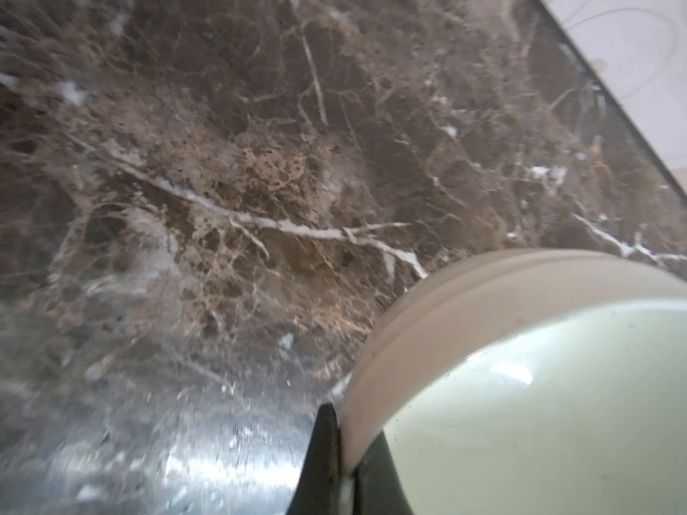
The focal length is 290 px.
From where the picture was taken, the spot at pixel <48, 101> is about 11.4cm away.
From the camera's viewpoint, the farther of the spot at pixel <651, 167> and the spot at pixel <496, 226> is the spot at pixel <651, 167>.
Looking at the spot at pixel <339, 228> and the spot at pixel <473, 166>, what sits nearer the lens is the spot at pixel <339, 228>.
The spot at pixel <651, 167> and the spot at pixel <102, 335> are 48.7cm apart.
Measured from the camera, the spot at pixel <102, 335> is 12.8cm away.
From the look of it, the spot at pixel <386, 298> is 18.6cm from the camera.
